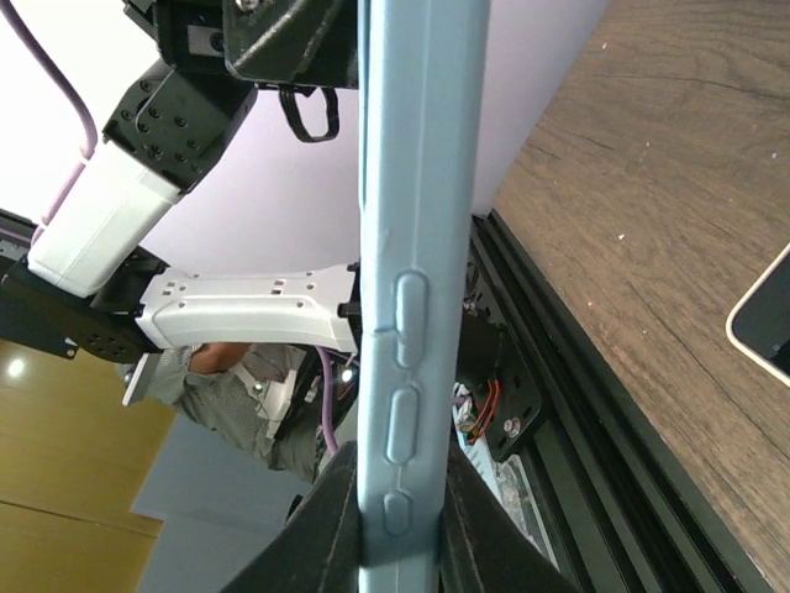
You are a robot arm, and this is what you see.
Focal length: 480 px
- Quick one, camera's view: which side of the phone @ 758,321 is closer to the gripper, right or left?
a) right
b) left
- b
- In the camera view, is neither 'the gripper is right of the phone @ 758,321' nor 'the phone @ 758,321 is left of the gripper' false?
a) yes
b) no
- b
